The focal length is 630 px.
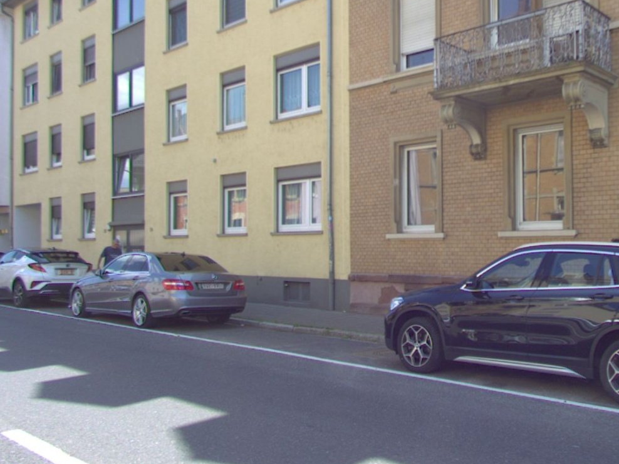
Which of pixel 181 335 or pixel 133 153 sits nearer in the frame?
pixel 181 335

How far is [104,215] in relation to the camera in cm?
2299

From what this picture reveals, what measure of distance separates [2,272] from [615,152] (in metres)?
15.7

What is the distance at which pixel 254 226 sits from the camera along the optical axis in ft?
54.3

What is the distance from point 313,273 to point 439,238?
3.87 metres

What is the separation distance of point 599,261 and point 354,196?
7.09 meters

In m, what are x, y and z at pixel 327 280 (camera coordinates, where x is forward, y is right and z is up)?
(14.47, 0.44, -1.07)

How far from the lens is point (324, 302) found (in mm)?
14545

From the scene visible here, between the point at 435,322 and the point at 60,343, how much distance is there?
649 cm

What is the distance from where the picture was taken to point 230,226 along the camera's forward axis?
1800 cm

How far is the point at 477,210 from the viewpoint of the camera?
37.3 ft

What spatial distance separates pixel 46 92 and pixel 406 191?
63.2ft

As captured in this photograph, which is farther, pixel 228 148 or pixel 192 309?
pixel 228 148

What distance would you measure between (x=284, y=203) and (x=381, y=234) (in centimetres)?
381

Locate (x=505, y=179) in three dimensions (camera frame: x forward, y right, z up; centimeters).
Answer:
(1086, 352, 93)

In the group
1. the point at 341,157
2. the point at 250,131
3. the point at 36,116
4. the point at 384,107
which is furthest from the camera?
the point at 36,116

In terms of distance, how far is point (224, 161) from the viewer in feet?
57.6

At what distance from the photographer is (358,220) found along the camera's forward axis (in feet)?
45.2

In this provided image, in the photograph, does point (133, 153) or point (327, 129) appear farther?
point (133, 153)

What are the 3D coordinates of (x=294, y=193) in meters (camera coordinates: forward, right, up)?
(16.18, -0.32, 0.94)

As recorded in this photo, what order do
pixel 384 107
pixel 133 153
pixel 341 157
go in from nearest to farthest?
pixel 384 107 < pixel 341 157 < pixel 133 153

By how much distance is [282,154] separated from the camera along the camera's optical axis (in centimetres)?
1574

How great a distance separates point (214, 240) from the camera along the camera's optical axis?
58.7 feet
